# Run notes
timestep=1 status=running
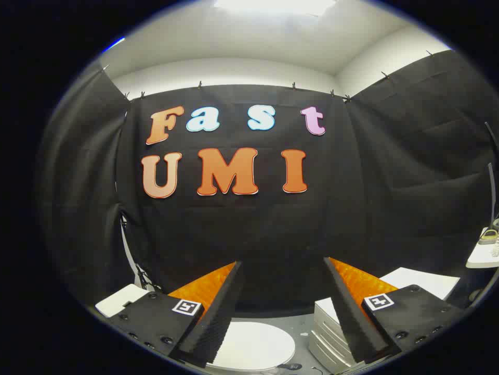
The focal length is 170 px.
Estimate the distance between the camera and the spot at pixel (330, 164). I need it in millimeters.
1179
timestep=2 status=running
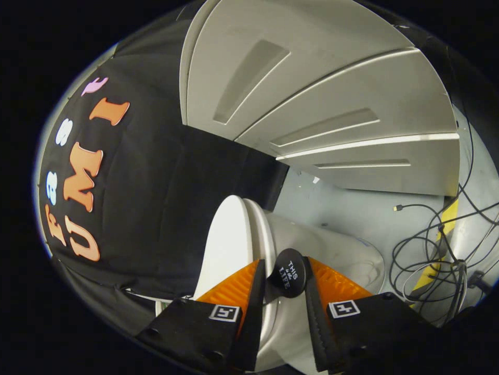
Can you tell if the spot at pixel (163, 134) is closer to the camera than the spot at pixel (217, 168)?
yes
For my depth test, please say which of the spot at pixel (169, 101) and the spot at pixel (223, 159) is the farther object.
spot at pixel (223, 159)
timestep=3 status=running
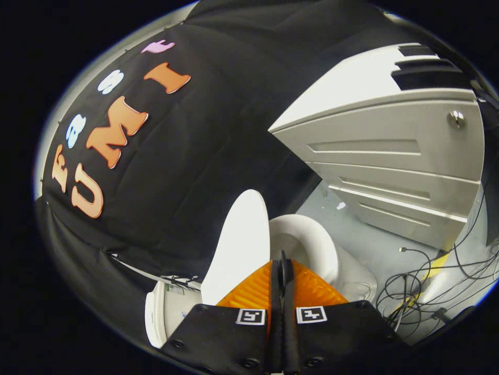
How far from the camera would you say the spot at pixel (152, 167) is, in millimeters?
951
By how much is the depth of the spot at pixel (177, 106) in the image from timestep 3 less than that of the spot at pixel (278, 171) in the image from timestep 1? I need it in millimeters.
274
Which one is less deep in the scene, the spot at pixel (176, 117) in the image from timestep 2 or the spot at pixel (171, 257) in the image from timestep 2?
spot at pixel (176, 117) in the image from timestep 2
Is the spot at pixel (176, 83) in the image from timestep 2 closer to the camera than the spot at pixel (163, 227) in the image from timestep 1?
yes
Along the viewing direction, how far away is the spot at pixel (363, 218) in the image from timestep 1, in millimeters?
1107
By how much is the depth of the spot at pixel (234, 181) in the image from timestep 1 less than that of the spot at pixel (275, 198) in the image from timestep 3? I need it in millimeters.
261
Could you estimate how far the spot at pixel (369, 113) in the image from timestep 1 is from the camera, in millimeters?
1031
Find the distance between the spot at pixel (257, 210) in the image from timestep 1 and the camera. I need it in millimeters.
1145
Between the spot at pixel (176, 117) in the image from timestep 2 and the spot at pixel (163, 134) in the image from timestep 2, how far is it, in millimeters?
152
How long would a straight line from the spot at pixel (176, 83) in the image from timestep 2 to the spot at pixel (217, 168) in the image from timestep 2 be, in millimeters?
812
